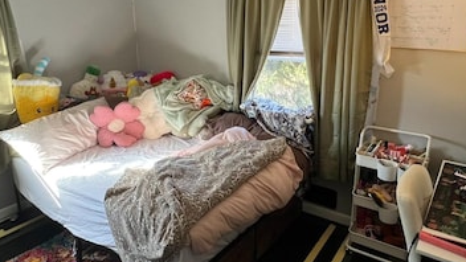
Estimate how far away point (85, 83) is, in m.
3.15
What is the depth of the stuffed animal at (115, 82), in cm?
324.8
